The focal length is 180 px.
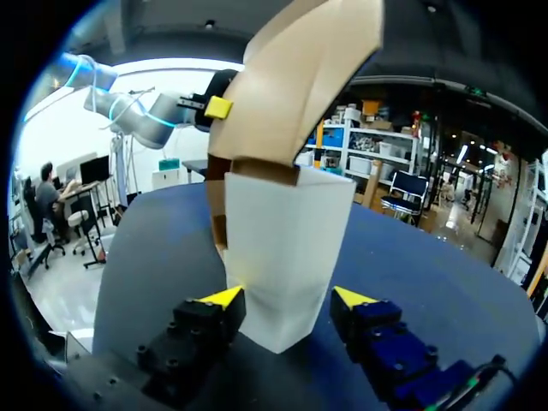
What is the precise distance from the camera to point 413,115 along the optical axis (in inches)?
63.51

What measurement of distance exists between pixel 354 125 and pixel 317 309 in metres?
3.06

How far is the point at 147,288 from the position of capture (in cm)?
15.7

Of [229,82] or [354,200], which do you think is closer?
[229,82]

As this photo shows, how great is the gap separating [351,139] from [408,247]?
9.060ft

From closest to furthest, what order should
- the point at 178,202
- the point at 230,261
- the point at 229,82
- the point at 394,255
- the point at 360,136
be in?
the point at 230,261, the point at 229,82, the point at 394,255, the point at 178,202, the point at 360,136

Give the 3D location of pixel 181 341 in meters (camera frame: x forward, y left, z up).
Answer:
(0.050, 0.042, -0.048)

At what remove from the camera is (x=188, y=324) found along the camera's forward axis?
6.2cm

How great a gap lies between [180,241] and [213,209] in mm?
84

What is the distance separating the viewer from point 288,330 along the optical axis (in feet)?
0.35

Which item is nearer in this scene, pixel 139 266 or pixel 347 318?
pixel 347 318

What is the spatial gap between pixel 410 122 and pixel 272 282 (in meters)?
2.61

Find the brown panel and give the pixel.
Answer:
(300, 86)

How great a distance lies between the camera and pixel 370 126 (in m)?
2.17

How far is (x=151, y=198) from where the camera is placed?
0.47m

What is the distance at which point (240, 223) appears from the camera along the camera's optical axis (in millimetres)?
97

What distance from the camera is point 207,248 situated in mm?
260

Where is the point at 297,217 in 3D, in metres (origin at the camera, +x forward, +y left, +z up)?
(0.075, -0.004, 0.001)
